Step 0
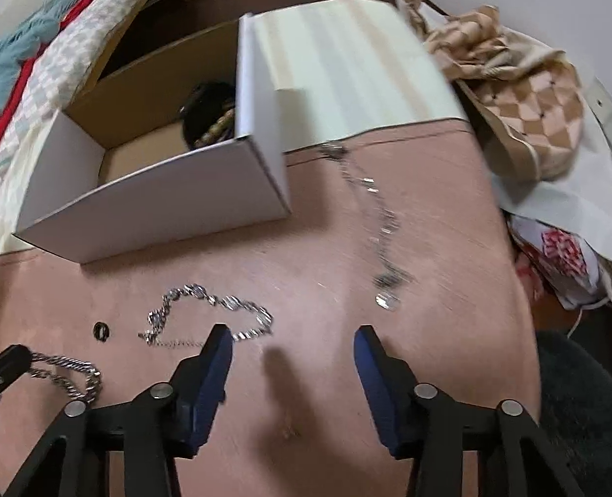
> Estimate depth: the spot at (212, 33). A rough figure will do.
16 cm
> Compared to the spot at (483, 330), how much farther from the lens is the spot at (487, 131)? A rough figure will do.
37 cm
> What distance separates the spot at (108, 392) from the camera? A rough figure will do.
15 cm
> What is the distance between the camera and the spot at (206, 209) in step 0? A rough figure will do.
15 cm
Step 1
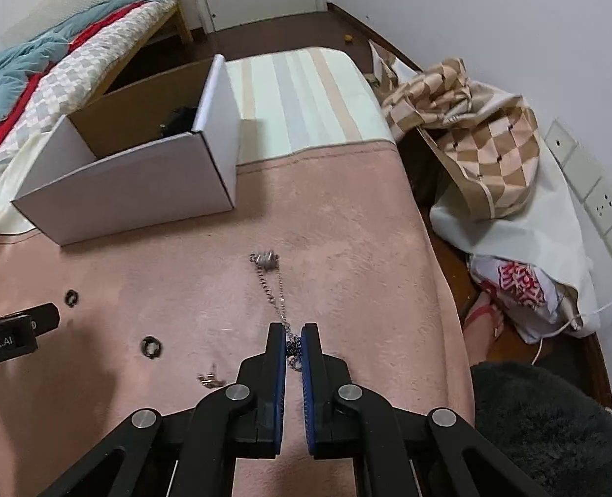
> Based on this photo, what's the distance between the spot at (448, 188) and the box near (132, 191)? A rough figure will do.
62 cm
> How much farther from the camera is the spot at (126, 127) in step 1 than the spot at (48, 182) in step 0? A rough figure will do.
8 cm
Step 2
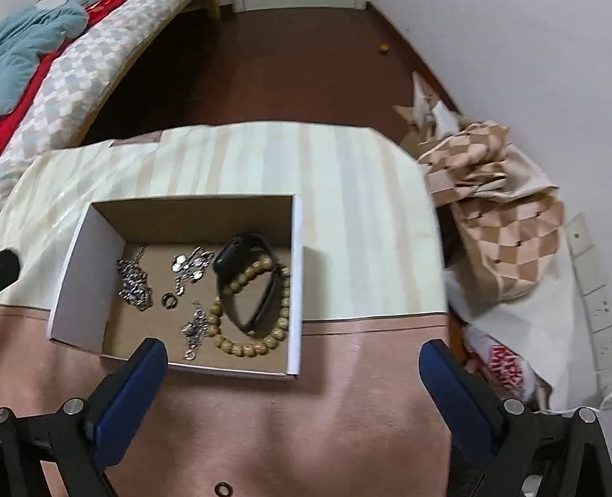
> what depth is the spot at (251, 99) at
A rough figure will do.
108 cm
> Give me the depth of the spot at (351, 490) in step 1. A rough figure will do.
11 cm
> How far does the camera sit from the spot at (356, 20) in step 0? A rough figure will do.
22 cm
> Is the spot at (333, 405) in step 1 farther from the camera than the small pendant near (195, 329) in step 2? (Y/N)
N
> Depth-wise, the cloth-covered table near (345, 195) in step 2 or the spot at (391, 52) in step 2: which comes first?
the cloth-covered table near (345, 195) in step 2
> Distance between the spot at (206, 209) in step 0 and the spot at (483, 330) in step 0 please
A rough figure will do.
16 cm
